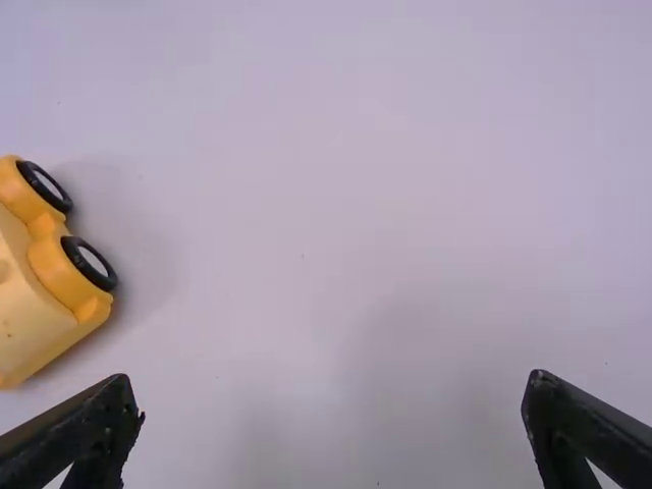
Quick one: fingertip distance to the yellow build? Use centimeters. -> 11.2 cm
